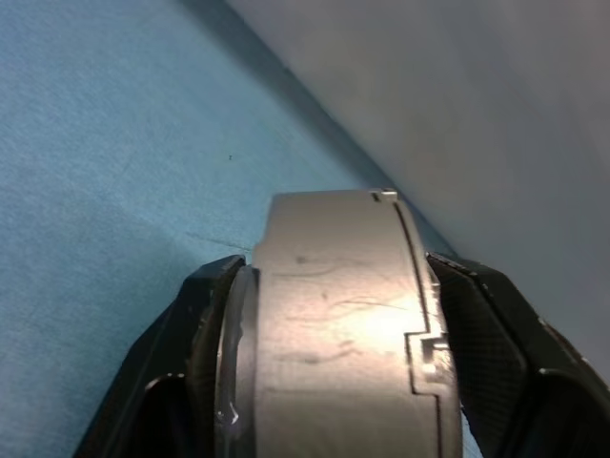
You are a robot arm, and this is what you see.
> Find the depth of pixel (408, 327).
0.067 m
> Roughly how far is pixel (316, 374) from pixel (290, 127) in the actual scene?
0.308 m
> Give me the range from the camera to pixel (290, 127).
0.345 m
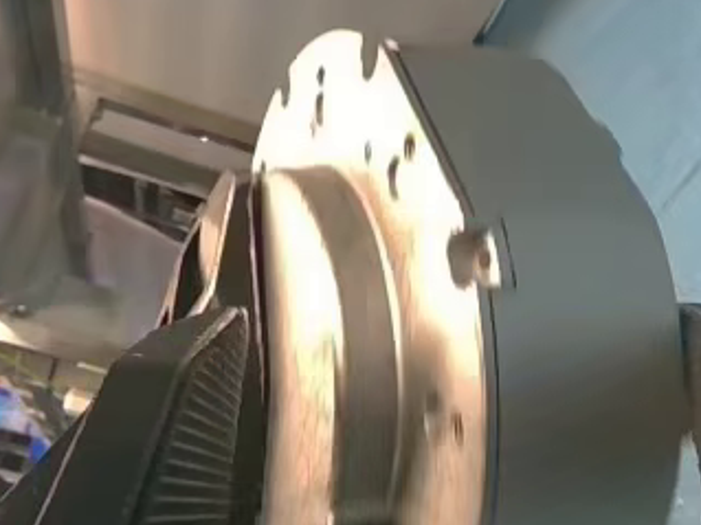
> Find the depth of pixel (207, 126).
1.045 m
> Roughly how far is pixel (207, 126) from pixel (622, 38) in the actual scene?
0.674 m
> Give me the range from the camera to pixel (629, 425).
0.090 m
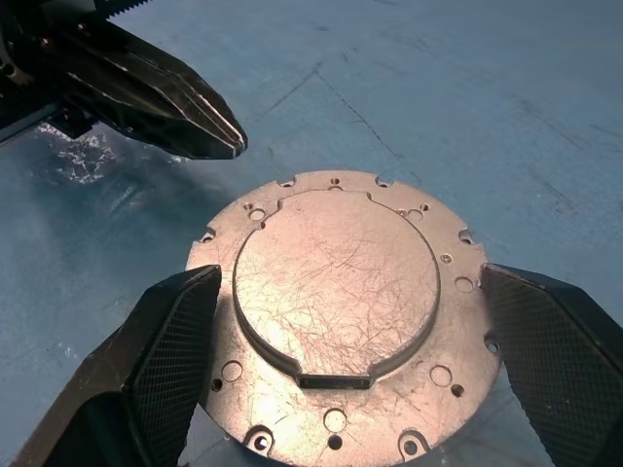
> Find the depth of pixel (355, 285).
0.094 m
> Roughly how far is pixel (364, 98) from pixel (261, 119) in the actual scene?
0.061 m
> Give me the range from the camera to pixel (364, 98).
0.223 m
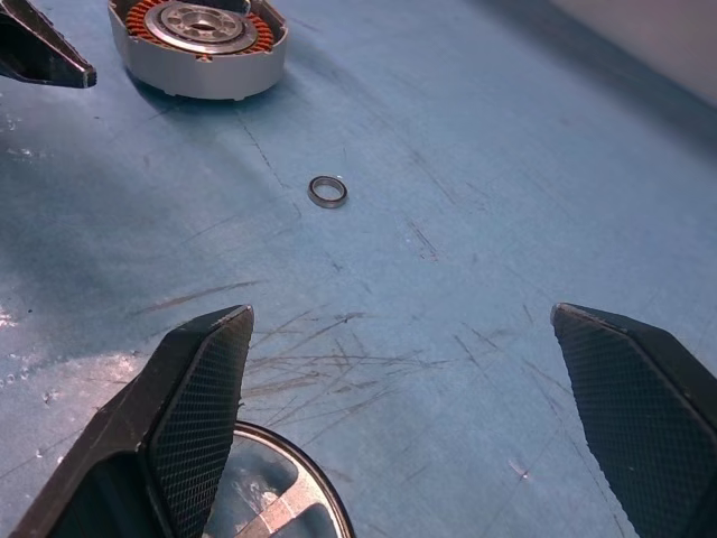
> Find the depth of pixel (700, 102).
0.431 m
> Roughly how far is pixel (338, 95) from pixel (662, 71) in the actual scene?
0.377 m
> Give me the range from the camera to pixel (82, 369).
0.148 m
